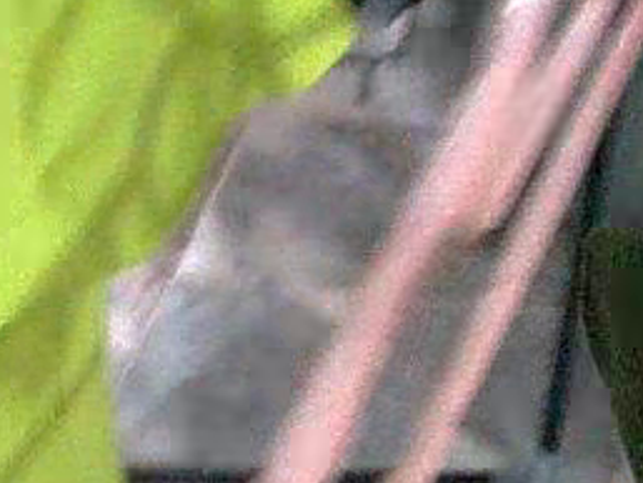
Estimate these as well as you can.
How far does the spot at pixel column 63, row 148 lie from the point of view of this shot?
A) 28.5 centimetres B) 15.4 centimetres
A
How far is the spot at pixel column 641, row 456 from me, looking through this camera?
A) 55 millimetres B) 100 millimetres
B
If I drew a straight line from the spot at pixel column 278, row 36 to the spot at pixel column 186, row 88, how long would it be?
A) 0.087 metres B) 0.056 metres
B
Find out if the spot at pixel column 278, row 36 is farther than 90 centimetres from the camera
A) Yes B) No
B
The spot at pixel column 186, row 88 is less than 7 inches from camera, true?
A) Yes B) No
B
